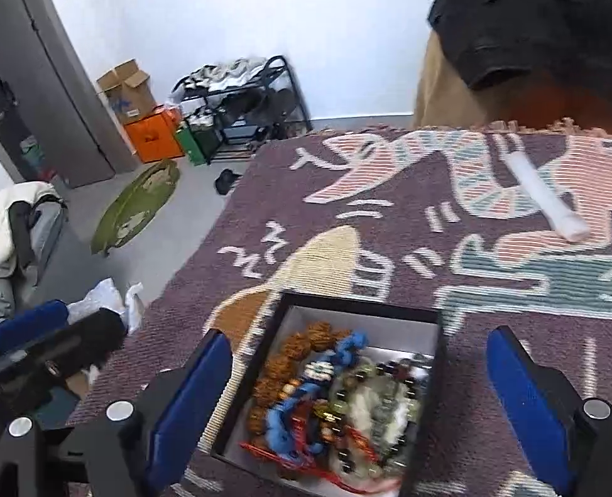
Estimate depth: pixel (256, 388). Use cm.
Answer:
Approx. 21.7 centimeters
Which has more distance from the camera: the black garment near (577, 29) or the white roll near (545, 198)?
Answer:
The black garment
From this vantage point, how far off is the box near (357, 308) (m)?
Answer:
Approx. 0.232 meters
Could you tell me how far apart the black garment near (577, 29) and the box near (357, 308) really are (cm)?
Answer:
Approx. 50.0 centimeters
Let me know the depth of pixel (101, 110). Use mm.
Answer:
Approx. 2255 millimeters
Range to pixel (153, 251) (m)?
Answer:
Approx. 1.797 meters
